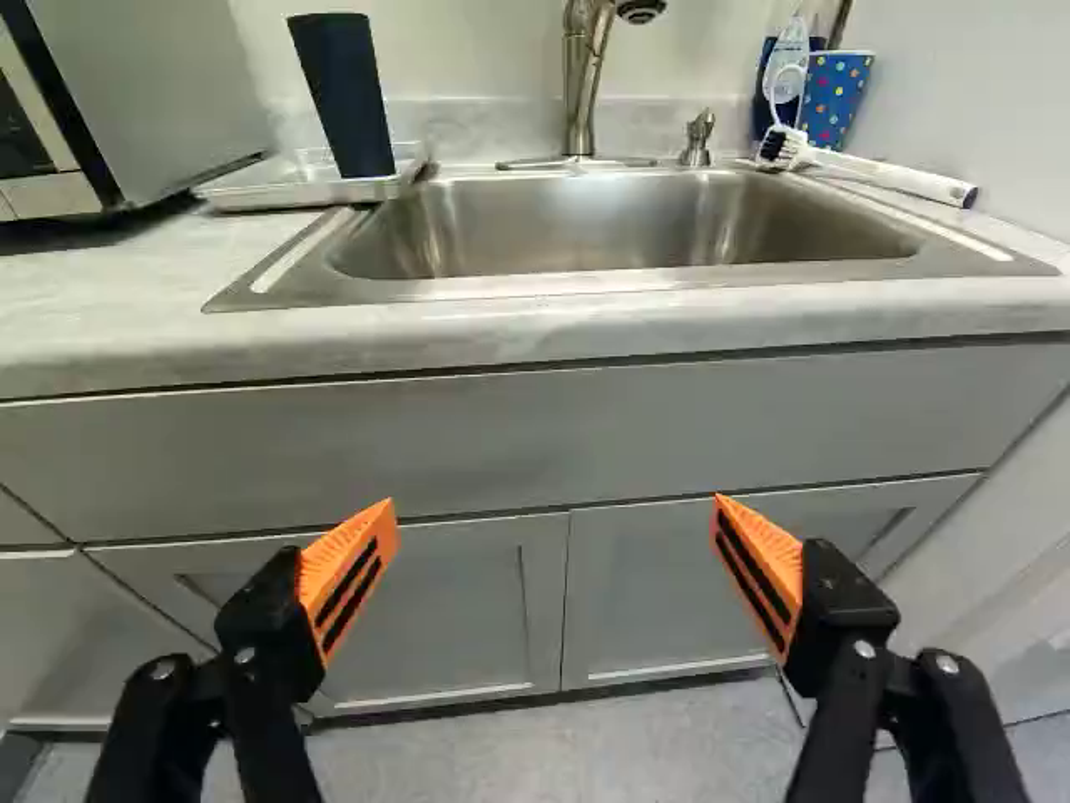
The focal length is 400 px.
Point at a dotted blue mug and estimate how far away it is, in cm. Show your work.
Location: (838, 76)
Opposite edges: (804, 90), (859, 102)
Apparent size = √((859 - 804)² + (102 - 90)²) = 56 px
True size ≈ 7.9 cm
Depth = focal length · true size / apparent size = 400 · 7.9 / 56 = 56.4 cm
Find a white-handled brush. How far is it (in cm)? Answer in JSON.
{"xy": [786, 149], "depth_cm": 56.6}
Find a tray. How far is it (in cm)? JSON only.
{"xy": [321, 188], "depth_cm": 44.4}
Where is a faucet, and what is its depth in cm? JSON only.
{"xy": [585, 76], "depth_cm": 54.0}
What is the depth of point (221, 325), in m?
0.247
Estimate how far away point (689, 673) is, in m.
0.732
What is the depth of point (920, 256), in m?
0.320
